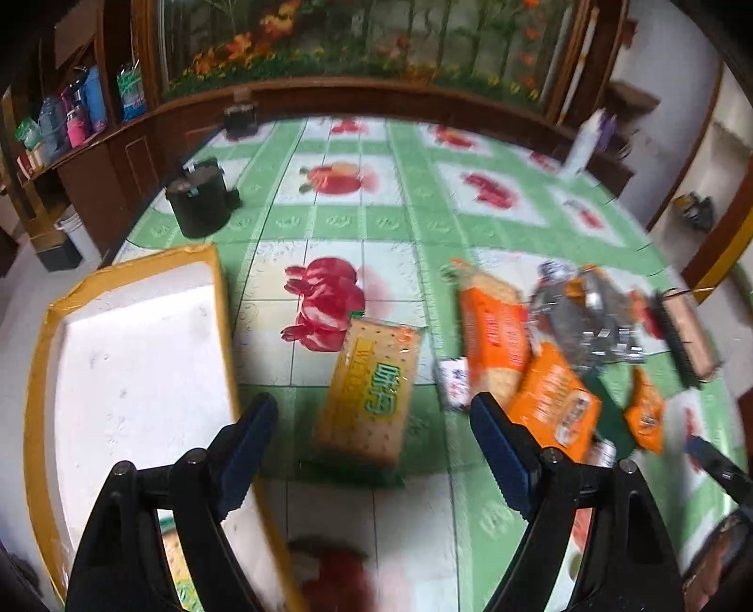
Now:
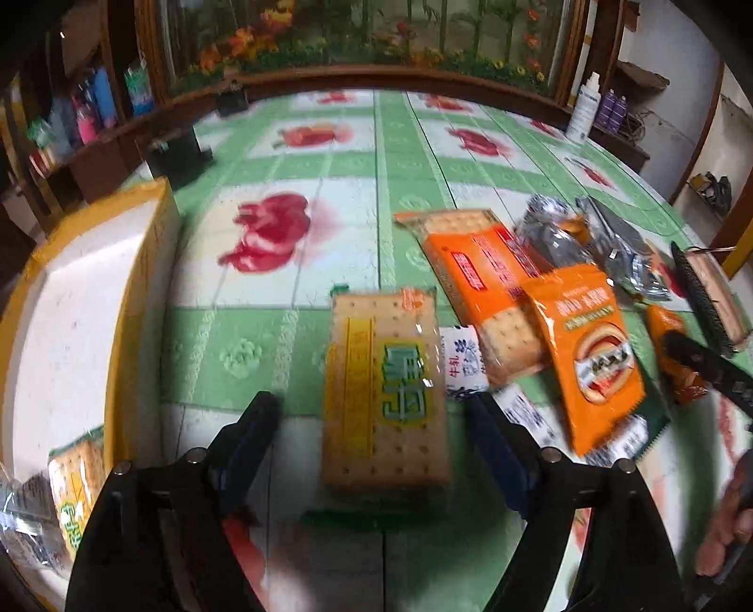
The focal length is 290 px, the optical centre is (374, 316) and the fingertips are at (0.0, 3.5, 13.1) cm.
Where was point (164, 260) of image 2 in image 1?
[228, 335]
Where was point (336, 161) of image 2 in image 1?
[370, 218]
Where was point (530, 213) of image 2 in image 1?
[542, 282]
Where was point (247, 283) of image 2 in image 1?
[320, 362]
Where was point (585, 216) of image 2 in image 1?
[585, 286]
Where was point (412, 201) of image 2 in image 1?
[450, 273]
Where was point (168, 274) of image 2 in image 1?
[232, 348]
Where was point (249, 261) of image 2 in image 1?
[316, 338]
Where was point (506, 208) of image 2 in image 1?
[522, 275]
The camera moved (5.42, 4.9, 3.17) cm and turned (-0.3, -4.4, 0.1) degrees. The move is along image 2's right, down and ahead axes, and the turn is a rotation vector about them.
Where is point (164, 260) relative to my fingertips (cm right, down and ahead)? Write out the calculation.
Match in image 1: (228, 335)
Lens distortion: too large to triangulate
Depth by eye ≈ 14.3 cm
Right of the camera ≈ -13.1 cm
Down from the camera ≈ -3.5 cm
From the fingertips = (right, down, depth) − fingertips = (-13.1, -3.5, 14.3) − (0.0, 3.5, 13.1) = (-13.1, -7.0, 1.2) cm
Between the fingers? no
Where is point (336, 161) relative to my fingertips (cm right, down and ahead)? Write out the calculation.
Match in image 1: (370, 218)
Lens distortion: too large to triangulate
Depth by eye ≈ 24.7 cm
Right of the camera ≈ -3.6 cm
Down from the camera ≈ -14.8 cm
From the fingertips = (right, down, depth) − fingertips = (-3.6, -14.8, 24.7) − (0.0, 3.5, 13.1) = (-3.6, -18.3, 11.6) cm
Between the fingers? no
